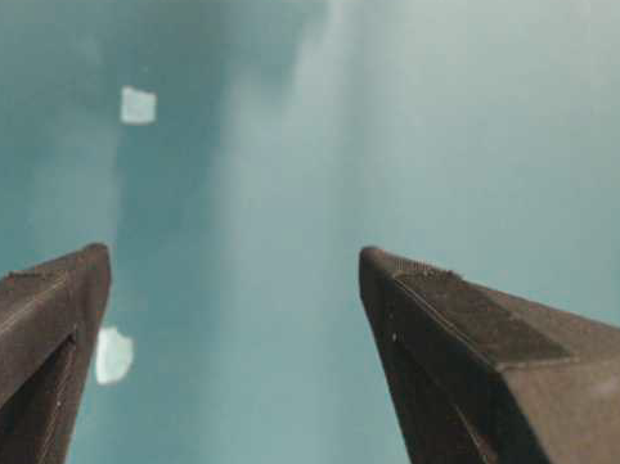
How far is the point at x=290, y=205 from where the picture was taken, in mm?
298 mm.
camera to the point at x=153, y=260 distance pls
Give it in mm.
280 mm.
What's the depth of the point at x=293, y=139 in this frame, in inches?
12.1 in.
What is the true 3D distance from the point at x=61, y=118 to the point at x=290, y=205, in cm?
8.8 cm.
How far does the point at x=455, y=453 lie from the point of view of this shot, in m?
0.116 m.
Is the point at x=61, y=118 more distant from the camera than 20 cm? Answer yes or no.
Yes.
